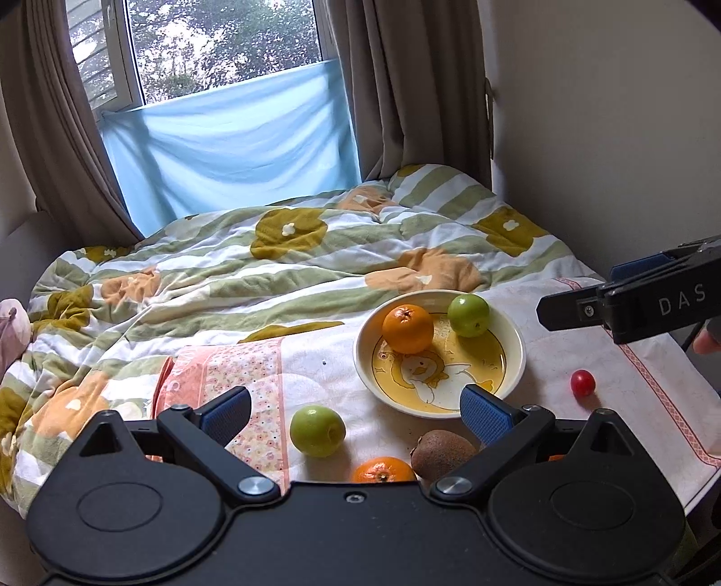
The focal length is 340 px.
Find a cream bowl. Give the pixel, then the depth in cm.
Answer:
(514, 356), 36.0 cm

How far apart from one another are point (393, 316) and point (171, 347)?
659 mm

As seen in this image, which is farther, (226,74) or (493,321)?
(226,74)

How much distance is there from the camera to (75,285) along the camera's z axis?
0.95 m

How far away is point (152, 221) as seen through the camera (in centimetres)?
143.5

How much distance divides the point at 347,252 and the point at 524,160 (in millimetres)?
877

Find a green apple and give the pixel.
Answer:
(469, 314)

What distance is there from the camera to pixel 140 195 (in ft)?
4.43

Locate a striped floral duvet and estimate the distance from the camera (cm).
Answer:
(316,266), 91.7 cm

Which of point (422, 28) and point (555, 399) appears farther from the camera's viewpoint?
point (422, 28)

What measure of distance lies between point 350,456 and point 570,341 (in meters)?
0.32

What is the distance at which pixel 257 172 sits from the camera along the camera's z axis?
144.1 centimetres

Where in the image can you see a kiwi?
[443, 452]

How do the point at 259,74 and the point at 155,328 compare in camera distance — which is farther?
the point at 259,74

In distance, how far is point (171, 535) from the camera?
0.138 feet

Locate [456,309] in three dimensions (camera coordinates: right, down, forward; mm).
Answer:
(123, -5, 398)

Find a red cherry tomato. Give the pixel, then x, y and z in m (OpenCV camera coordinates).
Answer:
[582,382], at (0.261, 0.079, 0.315)

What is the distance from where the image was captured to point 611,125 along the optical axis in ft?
2.15

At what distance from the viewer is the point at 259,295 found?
87.4 centimetres

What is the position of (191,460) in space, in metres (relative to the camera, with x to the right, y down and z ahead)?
(-0.041, 0.037, 0.071)

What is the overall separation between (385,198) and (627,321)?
4.069 ft

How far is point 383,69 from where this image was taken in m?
1.02
